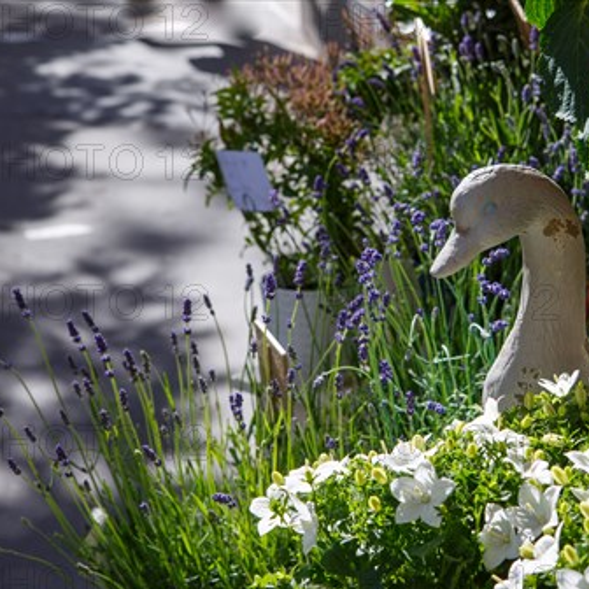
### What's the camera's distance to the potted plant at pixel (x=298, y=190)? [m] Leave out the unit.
2.6

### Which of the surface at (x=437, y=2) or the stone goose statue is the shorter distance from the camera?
stone goose statue

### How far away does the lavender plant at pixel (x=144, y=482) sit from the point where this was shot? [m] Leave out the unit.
1.8

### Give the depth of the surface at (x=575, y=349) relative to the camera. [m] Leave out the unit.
1.6

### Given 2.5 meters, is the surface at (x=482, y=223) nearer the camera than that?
Yes.

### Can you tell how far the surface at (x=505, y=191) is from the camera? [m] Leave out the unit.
1.5

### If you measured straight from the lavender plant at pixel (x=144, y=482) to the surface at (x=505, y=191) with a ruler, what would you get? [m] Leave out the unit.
0.5

